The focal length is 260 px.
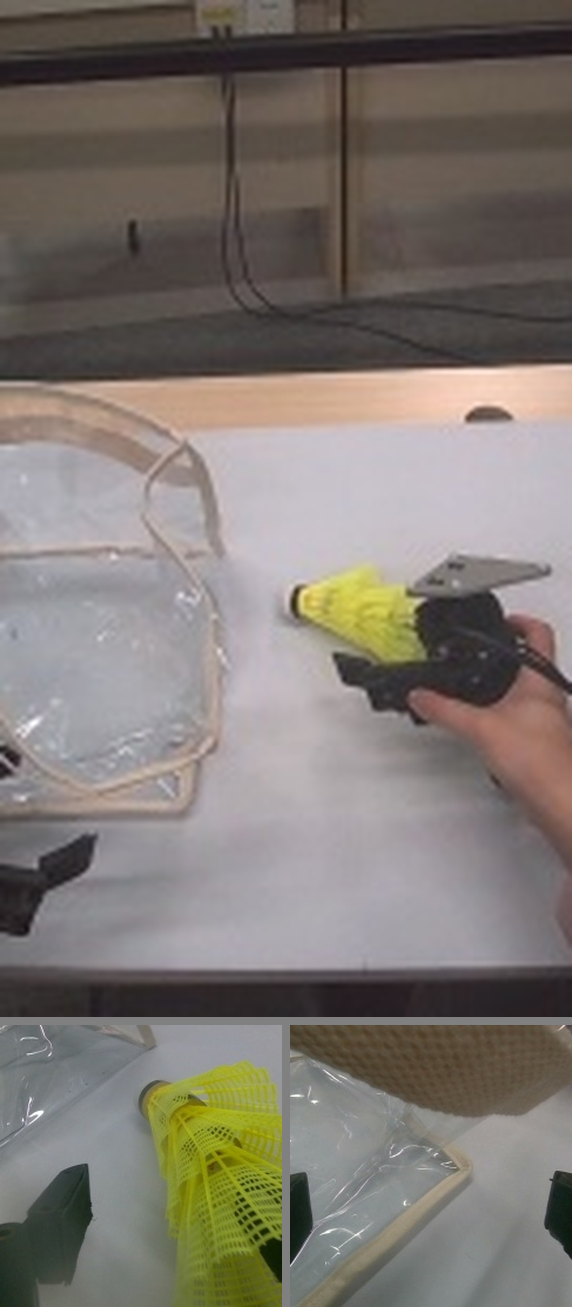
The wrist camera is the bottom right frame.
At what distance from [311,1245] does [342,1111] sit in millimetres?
127

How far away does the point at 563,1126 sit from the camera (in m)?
0.254

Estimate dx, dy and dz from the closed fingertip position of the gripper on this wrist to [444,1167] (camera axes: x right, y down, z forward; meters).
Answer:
(0.012, -0.005, 0.075)

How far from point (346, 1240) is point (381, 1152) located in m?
0.073

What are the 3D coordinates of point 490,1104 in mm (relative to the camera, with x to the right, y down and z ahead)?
(14, -15, 64)

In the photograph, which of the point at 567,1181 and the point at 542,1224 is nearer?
the point at 567,1181

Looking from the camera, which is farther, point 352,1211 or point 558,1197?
point 352,1211

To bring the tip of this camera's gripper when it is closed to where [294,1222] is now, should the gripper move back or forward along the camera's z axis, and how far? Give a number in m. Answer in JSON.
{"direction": "back", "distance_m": 0.040}

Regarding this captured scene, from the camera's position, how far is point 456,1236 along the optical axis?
0.506 ft

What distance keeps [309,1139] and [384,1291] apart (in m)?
0.127

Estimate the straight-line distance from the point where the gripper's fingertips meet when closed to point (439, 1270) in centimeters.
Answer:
5.6

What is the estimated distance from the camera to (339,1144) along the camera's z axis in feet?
0.625

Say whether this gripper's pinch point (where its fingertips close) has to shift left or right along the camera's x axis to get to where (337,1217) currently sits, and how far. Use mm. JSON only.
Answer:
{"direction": "left", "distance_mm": 53}

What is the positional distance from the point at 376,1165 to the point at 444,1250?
75 mm

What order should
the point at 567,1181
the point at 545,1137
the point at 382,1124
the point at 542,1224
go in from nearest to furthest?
1. the point at 567,1181
2. the point at 542,1224
3. the point at 382,1124
4. the point at 545,1137

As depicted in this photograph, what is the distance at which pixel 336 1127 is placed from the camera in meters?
0.203

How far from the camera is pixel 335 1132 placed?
0.652 feet

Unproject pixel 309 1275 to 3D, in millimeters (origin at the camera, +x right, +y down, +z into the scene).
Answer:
(-62, 56, 123)

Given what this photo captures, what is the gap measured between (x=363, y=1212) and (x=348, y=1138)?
0.071 meters

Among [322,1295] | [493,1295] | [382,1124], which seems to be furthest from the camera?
[382,1124]

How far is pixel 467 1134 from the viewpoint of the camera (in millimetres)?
223

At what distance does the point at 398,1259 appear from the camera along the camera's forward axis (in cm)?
13.8

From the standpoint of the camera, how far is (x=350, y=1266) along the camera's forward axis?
0.121m

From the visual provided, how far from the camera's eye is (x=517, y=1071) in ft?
0.182

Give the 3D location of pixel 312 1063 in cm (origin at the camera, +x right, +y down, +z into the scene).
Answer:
(-13.2, -11.6, 27.1)

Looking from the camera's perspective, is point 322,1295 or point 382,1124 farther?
point 382,1124

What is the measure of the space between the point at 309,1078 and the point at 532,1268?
25.5 centimetres
